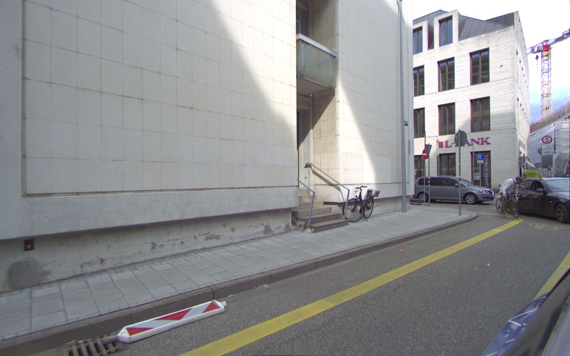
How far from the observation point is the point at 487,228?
860 cm

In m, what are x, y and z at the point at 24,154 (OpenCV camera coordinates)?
(-3.40, -0.26, 3.90)

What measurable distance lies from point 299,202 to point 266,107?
247cm

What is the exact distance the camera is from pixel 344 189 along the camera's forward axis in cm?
916

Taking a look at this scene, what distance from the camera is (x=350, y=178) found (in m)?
9.50

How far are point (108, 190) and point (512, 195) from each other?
43.8ft

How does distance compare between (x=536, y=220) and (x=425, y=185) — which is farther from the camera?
(x=425, y=185)

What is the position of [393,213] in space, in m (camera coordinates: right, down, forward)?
(4.19, 1.40, 10.98)

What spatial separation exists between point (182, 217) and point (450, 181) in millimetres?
18357

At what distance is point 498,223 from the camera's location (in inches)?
372

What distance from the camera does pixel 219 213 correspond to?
19.6 ft

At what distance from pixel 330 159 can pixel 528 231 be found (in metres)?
5.67

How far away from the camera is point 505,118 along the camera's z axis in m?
22.0

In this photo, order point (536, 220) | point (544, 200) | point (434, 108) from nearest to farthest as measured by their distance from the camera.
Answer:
1. point (536, 220)
2. point (544, 200)
3. point (434, 108)

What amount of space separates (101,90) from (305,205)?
18.9 feet

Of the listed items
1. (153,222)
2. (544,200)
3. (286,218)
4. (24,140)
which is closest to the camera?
(24,140)

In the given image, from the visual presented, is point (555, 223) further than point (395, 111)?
No

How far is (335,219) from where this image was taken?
853 cm

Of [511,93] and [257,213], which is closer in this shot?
[257,213]

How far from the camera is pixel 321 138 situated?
9.61 m

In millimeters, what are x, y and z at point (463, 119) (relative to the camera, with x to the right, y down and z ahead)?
(14818, -4339, 23966)

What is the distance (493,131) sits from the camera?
2255 cm

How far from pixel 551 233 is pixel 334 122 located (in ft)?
20.9
